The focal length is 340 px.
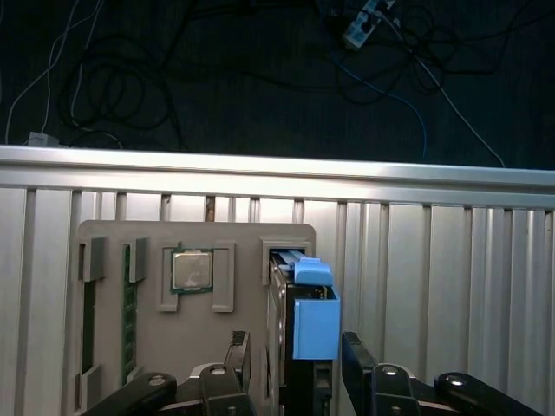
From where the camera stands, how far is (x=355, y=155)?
1.17 metres

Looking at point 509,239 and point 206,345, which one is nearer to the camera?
point 206,345

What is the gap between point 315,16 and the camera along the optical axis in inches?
45.78

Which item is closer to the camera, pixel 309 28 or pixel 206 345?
pixel 206 345

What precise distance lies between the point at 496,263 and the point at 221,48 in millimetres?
1098

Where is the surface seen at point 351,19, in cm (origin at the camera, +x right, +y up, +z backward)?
(25.3, 65.8, -115.9)

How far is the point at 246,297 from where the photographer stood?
0.30m

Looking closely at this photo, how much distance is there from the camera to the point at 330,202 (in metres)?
0.31

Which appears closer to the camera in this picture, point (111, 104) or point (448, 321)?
point (448, 321)

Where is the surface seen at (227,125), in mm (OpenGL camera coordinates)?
(-167, 292, -1146)

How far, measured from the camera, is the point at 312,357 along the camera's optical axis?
0.490ft

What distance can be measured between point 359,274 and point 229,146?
2.974 feet

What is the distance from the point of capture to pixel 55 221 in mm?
303

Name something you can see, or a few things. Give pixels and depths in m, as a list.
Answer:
- disk (314, 324): 0.150 m
- grey holder (235, 238): 0.300 m
- processor chip (192, 271): 0.289 m
- green memory stick (129, 312): 0.279 m

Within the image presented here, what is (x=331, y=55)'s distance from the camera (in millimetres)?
1166

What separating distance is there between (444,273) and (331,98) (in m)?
0.96

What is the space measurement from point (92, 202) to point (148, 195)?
0.165 ft

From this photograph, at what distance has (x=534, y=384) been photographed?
0.32 meters
